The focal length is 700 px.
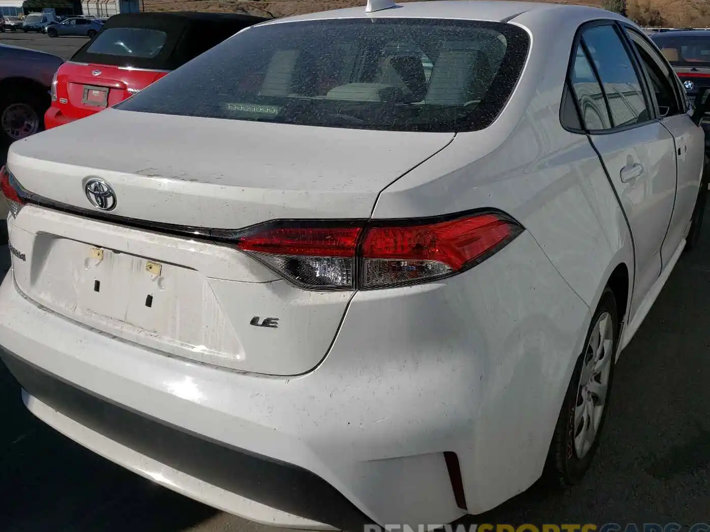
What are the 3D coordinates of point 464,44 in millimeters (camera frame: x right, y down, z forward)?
(372, -752, 2381)

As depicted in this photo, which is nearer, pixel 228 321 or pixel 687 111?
pixel 228 321

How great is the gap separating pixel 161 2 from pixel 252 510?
81.5 meters

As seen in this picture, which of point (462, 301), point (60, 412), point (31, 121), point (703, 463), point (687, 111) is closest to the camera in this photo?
point (462, 301)

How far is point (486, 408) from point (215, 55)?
187 cm

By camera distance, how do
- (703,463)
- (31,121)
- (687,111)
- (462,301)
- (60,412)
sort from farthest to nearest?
(31,121)
(687,111)
(703,463)
(60,412)
(462,301)

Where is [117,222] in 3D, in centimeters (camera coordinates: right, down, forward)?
(-61, -11, 183)

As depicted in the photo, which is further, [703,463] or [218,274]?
[703,463]

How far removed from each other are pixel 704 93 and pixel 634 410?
79.9 inches

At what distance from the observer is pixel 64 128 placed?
7.56ft

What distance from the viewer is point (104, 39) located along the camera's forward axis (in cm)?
680

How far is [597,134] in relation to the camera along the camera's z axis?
2.38 meters

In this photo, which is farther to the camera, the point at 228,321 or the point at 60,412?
the point at 60,412

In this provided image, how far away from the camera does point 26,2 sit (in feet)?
243

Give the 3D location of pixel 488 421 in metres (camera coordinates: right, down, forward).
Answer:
(0.32, 0.38, 1.69)

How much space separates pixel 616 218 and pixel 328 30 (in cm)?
129

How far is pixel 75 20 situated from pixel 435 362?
54.7 meters

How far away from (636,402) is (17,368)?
247 cm

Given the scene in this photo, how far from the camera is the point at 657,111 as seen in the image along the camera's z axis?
3.24 metres

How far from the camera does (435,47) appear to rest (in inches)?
95.7

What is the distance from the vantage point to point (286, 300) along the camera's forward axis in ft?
5.36

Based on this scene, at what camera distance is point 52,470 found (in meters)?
2.61

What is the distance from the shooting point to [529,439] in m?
1.87
